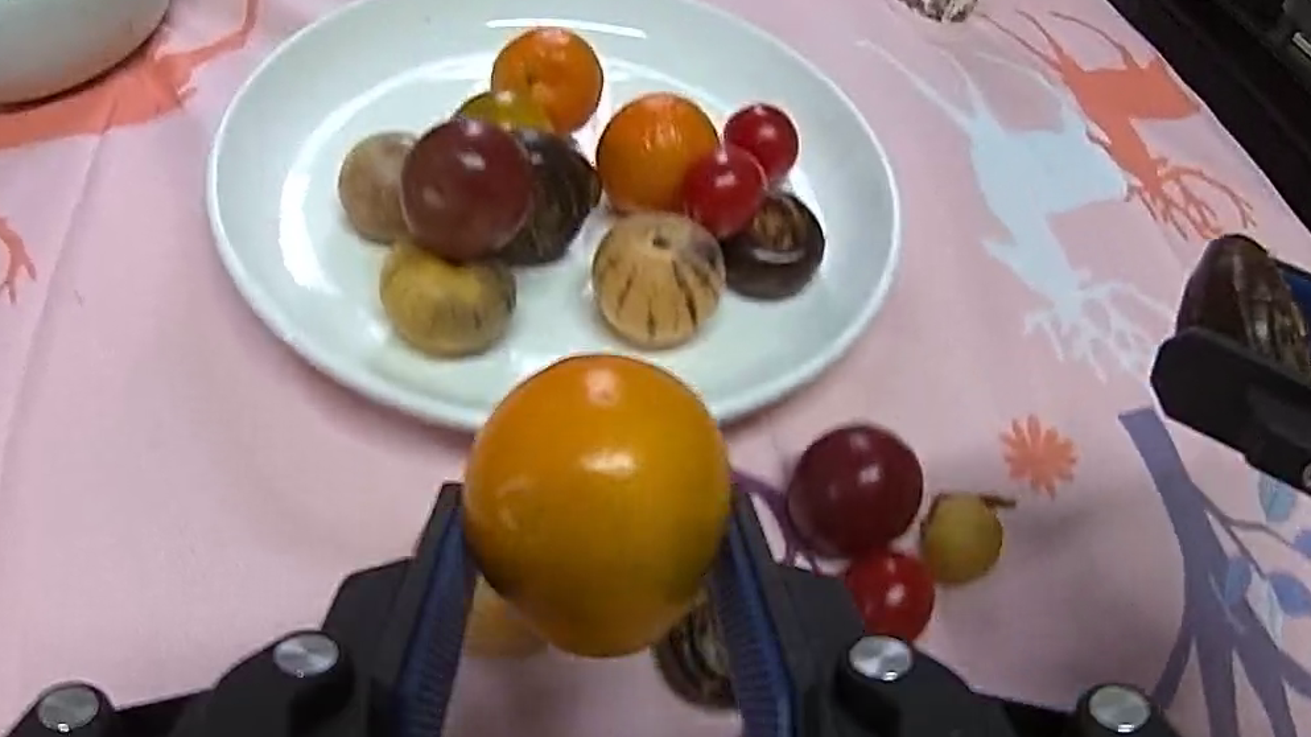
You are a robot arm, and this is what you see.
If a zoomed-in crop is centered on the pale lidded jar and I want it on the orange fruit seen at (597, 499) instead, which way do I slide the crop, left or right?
right
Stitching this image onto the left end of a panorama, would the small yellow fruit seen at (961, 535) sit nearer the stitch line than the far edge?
yes
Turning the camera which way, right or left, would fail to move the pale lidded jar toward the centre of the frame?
right
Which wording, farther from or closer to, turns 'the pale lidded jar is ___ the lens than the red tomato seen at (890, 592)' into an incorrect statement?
closer to
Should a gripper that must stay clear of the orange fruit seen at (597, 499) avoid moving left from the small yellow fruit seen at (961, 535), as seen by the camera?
yes
